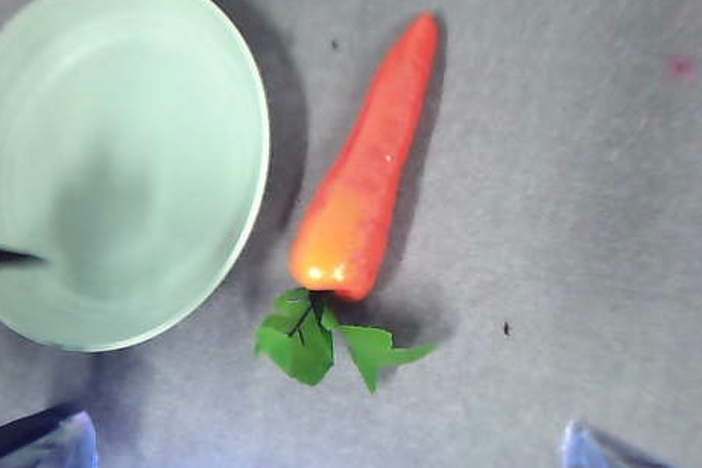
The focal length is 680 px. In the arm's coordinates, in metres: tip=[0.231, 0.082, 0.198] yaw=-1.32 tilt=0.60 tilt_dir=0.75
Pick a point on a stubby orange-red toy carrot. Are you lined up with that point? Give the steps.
Stubby orange-red toy carrot: pixel (362, 173)
Where the gripper would land if lowered straight down: (460, 425)
Gap right in the image ≈ -0.037 m
Gap up in the image ≈ 0.112 m
Image right, in the arm's axes = (cos(yaw), sin(yaw)) = (cos(-1.32), sin(-1.32)) = (0.248, -0.969)
Image up, in the arm's axes = (-sin(yaw), cos(yaw)) = (0.969, 0.248)
Move = gap right × image right + gap up × image up = -0.037 × (0.248, -0.969) + 0.112 × (0.969, 0.248) = (0.099, 0.064) m
Goal = tip + move = (0.231, 0.082) + (0.099, 0.064) = (0.330, 0.146) m
Distance to move = √(0.099² + 0.064²) = 0.118 m
Lined up (within 0.02 m)? 0.118 ≥ 0.02, so no
